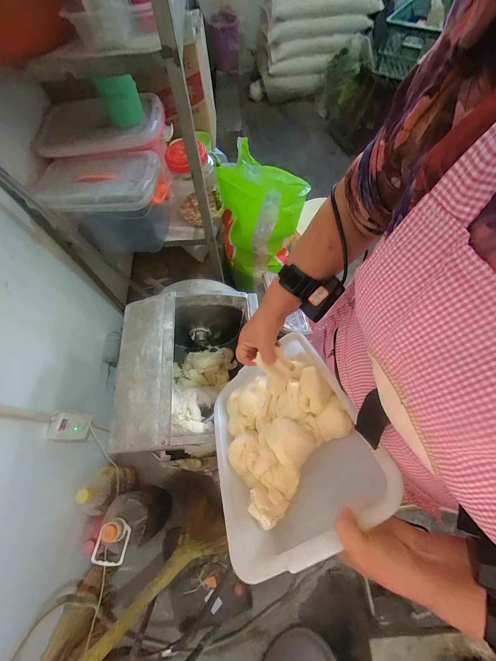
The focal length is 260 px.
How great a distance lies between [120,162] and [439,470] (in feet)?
3.133

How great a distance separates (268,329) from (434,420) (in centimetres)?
25.2

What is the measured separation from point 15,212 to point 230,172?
63.1 centimetres

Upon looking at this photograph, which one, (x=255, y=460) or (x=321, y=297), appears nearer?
(x=321, y=297)

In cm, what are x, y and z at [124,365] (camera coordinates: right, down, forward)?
(-33.0, 9.5, 68.4)

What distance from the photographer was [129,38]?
438 millimetres

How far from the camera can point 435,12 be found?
4.341 feet

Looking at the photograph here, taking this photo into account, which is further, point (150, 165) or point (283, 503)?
point (150, 165)

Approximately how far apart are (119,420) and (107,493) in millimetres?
428

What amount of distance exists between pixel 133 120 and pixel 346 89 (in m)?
2.111

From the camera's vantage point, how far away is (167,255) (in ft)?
4.236

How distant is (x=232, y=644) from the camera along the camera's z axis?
856 mm

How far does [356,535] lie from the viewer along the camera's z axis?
27.5 centimetres

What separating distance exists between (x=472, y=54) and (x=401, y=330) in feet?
0.551

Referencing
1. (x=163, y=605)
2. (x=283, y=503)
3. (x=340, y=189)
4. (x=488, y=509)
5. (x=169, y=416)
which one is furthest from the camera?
(x=163, y=605)

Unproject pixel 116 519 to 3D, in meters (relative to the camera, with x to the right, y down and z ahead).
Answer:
(-0.401, 0.577, 0.778)

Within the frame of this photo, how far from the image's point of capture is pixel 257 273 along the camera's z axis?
3.655ft

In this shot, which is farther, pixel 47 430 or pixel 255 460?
pixel 47 430

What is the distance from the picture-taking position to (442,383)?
176 mm

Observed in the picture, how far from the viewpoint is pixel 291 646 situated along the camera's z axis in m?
0.806

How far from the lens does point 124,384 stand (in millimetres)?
656

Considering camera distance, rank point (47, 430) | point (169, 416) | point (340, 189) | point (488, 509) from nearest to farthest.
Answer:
point (488, 509) < point (340, 189) < point (169, 416) < point (47, 430)

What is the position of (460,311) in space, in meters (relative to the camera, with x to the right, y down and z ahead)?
(0.140, -0.013, 0.168)
